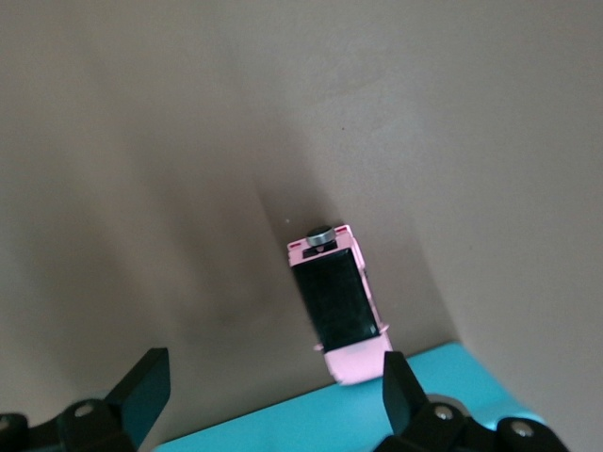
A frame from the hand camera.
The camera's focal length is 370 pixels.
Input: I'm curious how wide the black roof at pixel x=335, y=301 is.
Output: 4.2 cm
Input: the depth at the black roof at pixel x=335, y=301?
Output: 24.6 cm
